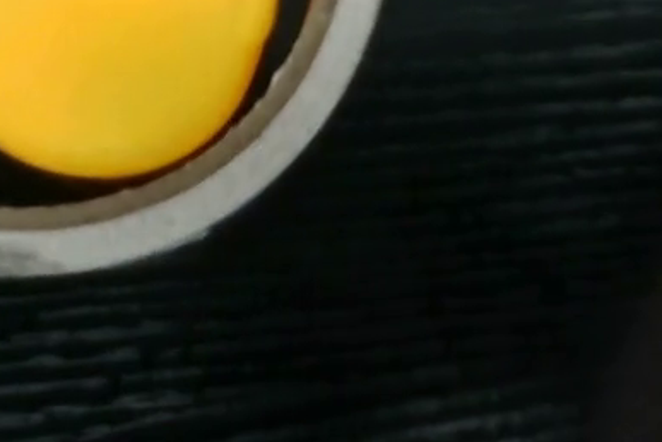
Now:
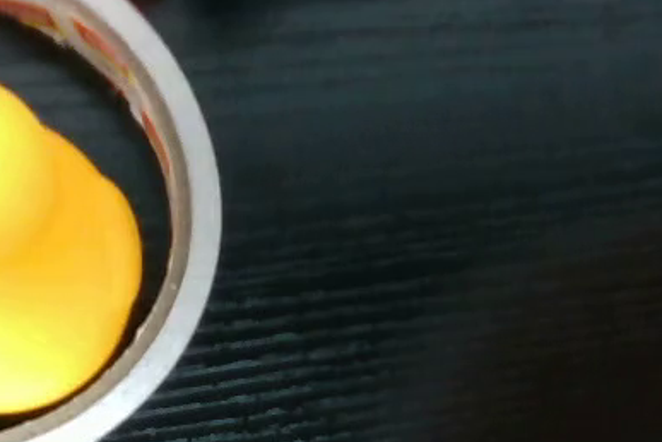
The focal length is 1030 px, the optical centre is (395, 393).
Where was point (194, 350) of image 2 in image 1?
[340, 120]
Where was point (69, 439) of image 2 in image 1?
[179, 218]
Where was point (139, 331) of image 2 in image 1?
[275, 77]
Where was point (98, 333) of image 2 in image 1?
[221, 76]
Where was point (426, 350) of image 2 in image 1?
[638, 150]
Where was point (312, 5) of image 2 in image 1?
out of view
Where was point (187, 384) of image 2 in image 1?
[327, 168]
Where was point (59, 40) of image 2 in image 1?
out of view
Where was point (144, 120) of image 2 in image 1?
out of view
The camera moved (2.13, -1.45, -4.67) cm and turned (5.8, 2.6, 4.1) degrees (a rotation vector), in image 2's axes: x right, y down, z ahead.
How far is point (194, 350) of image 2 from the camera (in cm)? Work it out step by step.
Match in image 1: (340, 120)
Lens distortion: small
Corrected for the turn = (340, 120) rotated by (-5.8, -2.6, -4.1) degrees = (279, 234)
Shift in y = 234 - 350 = -116 px
Pixels from centre = 234 - 393 = -159 px
Depth = (focal length × move down - pixels from centre × move ahead) / shift = (1030 × (-1.45) - (-159) × (-4.67)) / (-116) = (-1493.5 - 742.53) / (-116) = -2236.03 / (-116) = 19.3 cm
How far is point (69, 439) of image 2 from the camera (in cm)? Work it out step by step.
Match in image 1: (179, 218)
Lens distortion: small
Corrected for the turn = (179, 218) rotated by (-5.8, -2.6, -4.1) degrees = (124, 340)
Shift in y = 340 - 439 = -99 px
Pixels from centre = 340 - 393 = -53 px
Depth = (focal length × move down - pixels from centre × move ahead) / shift = (1030 × (-1.45) - (-53) × (-4.67)) / (-99) = (-1493.5 - 247.51) / (-99) = -1741.01 / (-99) = 17.6 cm
